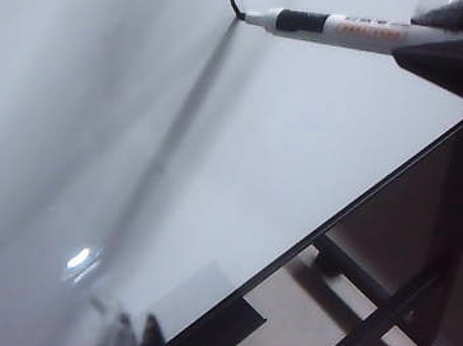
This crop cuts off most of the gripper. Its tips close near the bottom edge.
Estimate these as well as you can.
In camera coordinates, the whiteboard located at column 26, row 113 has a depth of 0.282 metres.
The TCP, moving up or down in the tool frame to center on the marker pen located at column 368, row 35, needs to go 0.023 metres down.
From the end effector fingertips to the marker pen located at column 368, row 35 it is 0.204 metres.
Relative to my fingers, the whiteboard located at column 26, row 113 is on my left.
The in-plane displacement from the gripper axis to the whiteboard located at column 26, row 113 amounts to 0.071 metres left and 0.062 metres down.
